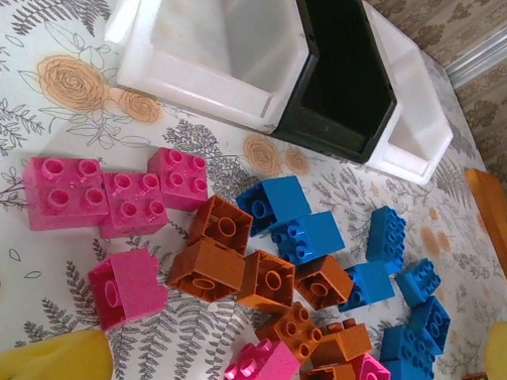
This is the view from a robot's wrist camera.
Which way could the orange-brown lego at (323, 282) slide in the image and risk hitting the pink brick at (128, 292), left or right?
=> left
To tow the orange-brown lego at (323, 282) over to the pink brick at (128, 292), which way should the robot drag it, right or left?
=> left
